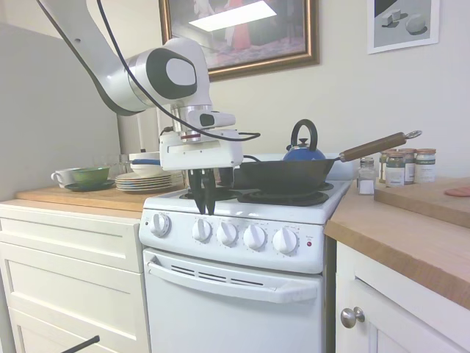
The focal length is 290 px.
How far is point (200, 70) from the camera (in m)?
0.56
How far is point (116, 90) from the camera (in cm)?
51.7
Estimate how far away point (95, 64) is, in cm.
51.0
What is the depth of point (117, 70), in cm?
51.2
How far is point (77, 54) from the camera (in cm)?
49.7
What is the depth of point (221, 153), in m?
0.56
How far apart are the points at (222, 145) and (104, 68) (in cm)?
25.2
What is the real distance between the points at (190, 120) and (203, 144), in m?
0.05
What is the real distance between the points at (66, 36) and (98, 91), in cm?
9.8
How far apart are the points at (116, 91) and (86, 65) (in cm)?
6.7
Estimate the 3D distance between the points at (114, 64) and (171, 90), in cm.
13.3
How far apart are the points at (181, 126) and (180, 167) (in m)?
0.10
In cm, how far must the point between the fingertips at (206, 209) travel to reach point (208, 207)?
1.6
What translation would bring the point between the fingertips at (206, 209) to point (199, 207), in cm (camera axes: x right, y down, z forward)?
-1.5, -0.5, -0.5
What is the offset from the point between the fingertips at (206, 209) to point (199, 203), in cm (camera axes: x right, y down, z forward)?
-1.5, -1.5, -0.7
